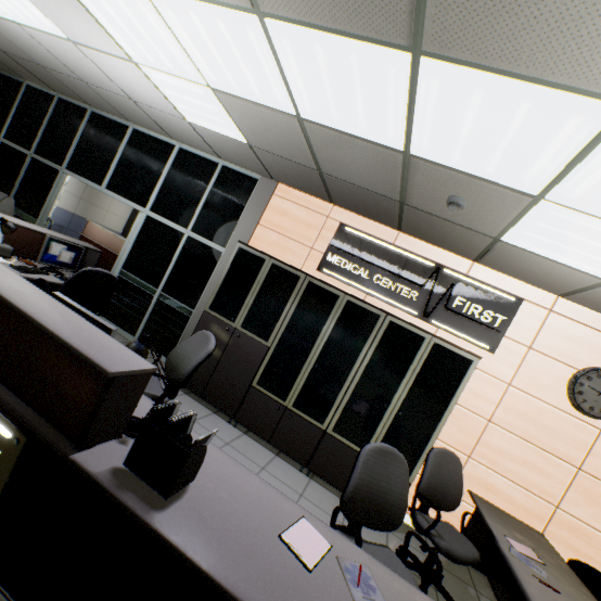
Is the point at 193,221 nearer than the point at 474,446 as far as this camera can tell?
No

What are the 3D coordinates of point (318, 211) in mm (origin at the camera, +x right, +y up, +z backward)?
(245, 1282, -5102)

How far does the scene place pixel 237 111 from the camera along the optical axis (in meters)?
3.60

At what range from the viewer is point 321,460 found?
4.10m

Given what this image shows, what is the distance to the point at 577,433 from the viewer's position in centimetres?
402

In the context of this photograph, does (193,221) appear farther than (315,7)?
Yes

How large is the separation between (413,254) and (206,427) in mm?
3417

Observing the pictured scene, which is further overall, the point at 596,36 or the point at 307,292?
the point at 307,292

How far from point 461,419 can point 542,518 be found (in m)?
1.33

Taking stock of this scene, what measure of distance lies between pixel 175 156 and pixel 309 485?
213 inches

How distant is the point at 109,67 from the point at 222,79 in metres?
2.05

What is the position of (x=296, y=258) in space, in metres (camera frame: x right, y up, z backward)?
(-0.07, 0.60, -5.09)

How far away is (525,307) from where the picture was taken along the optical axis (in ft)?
14.1

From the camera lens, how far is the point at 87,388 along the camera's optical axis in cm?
159

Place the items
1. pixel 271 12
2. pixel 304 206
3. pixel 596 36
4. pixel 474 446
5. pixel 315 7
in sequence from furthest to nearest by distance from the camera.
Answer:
pixel 304 206 > pixel 474 446 > pixel 271 12 > pixel 315 7 > pixel 596 36

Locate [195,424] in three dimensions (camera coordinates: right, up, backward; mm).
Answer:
(-1247, -1478, -3999)

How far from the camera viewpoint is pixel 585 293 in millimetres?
3770

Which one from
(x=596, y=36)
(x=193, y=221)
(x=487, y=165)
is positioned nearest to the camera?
(x=596, y=36)

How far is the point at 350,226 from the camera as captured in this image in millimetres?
4958

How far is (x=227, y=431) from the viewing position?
424 cm

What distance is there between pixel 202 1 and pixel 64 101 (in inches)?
241

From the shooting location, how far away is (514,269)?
407 cm

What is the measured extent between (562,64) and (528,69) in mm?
133
